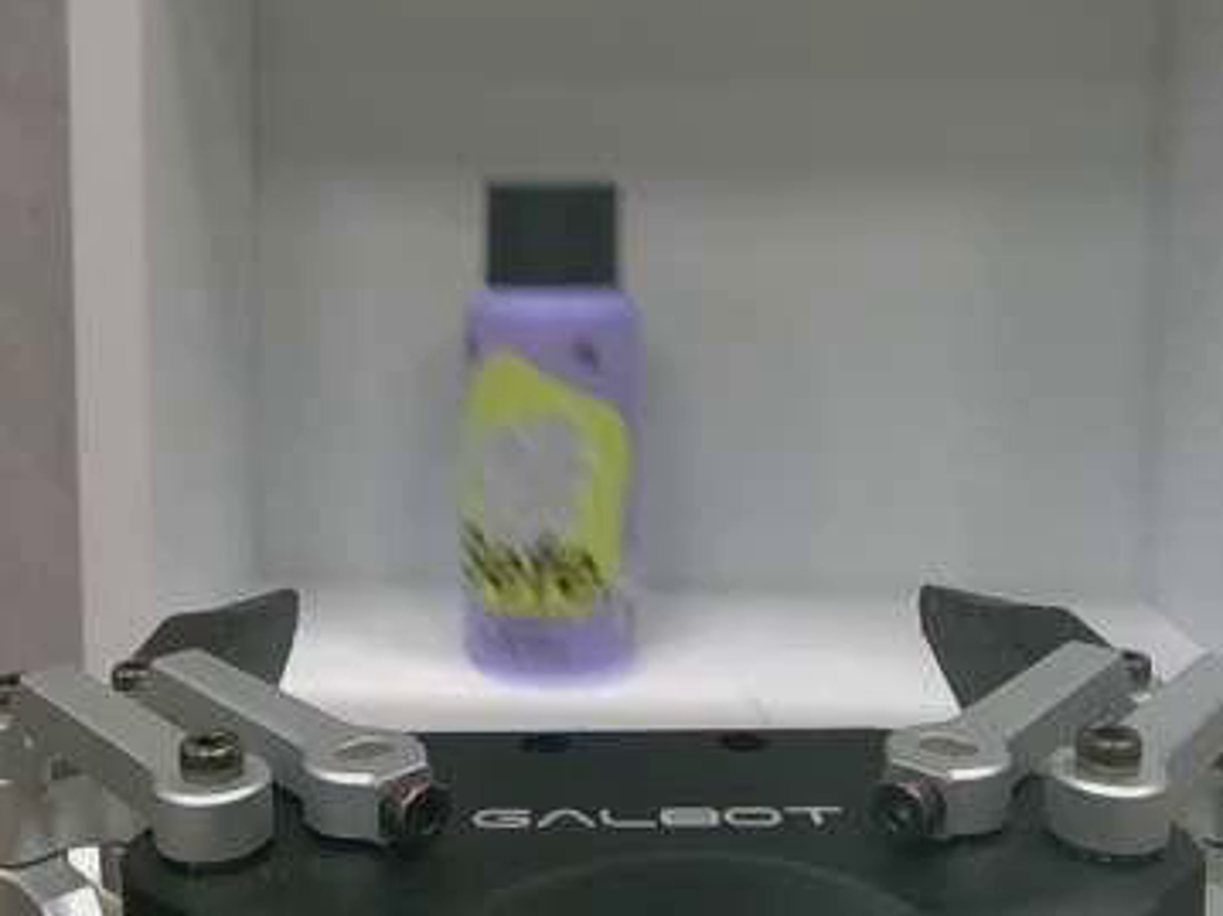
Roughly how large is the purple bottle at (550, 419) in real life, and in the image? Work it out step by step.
Real span ≈ 11.9 cm
Opposite edges: (550, 185), (550, 675)
Span in the image = 675 − 185 = 490 px
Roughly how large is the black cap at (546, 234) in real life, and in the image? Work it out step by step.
Real span ≈ 3.1 cm
Opposite edges: (488, 234), (614, 234)
Span in the image = 614 − 488 = 126 px
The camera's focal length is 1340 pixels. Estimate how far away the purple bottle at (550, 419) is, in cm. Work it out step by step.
Distance = focal length × real span / span in the image = 1340 × 11.9 / 490 = 32.5 cm
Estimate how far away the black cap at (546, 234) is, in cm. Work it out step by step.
Distance = focal length × real span / span in the image = 1340 × 3.1 / 126 = 33.0 cm
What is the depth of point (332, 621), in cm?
37.2
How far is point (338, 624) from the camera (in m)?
0.369
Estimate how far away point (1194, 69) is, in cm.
36.1
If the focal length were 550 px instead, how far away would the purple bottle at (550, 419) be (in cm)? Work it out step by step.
Distance = focal length × real span / span in the image = 550 × 11.9 / 490 = 13.4 cm
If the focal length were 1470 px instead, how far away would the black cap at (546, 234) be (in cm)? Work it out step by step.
Distance = focal length × real span / span in the image = 1470 × 3.1 / 126 = 36.2 cm
